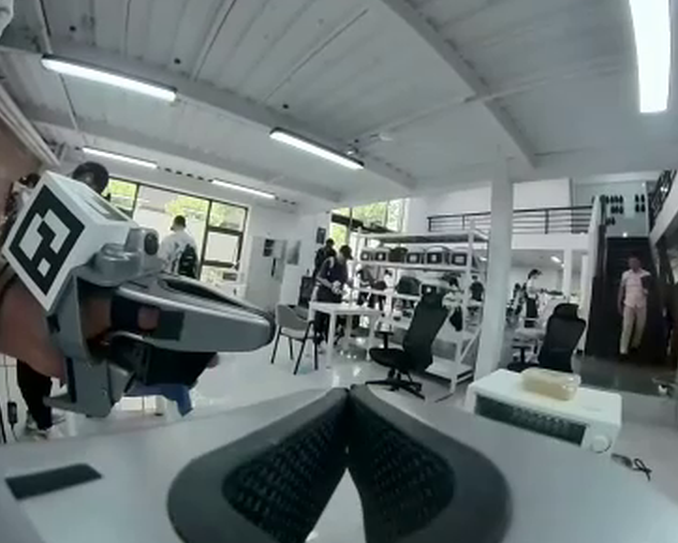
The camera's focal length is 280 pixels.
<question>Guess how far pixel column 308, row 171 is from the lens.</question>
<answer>About 466 centimeters.</answer>
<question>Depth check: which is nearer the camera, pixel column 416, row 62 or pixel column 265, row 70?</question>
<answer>Pixel column 416, row 62.</answer>
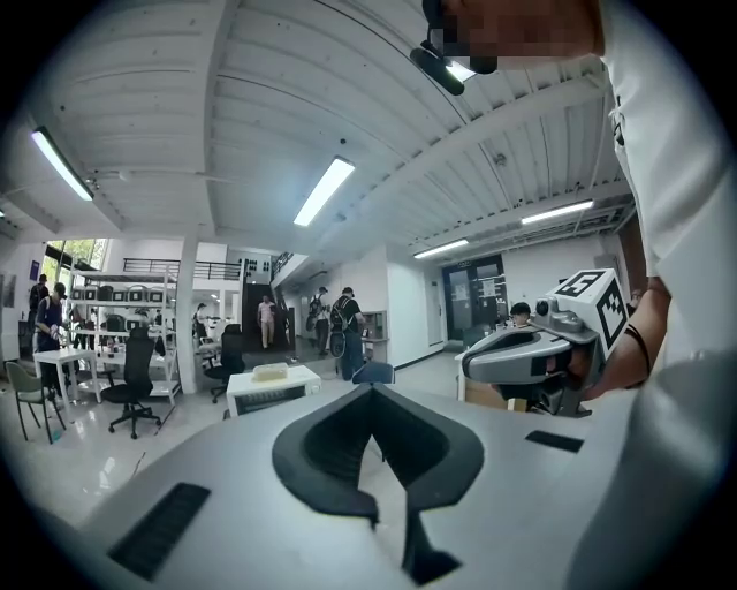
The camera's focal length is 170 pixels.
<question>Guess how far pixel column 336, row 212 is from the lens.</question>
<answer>About 268 centimeters.</answer>
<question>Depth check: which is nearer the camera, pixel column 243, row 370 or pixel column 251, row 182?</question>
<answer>Pixel column 251, row 182.</answer>
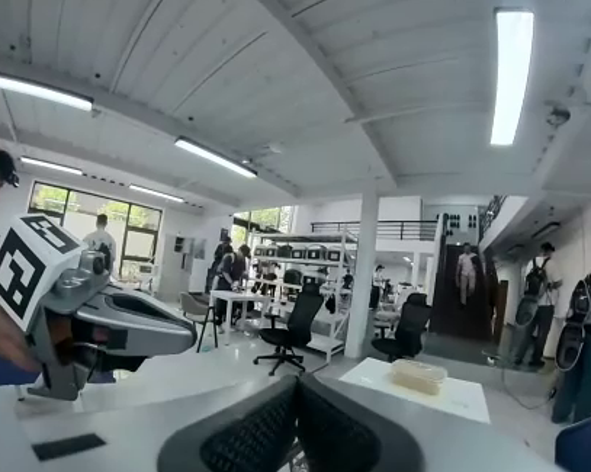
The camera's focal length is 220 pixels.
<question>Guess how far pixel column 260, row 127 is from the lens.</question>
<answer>About 261 centimeters.</answer>
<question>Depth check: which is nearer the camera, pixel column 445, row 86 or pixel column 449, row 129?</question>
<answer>Pixel column 445, row 86.</answer>
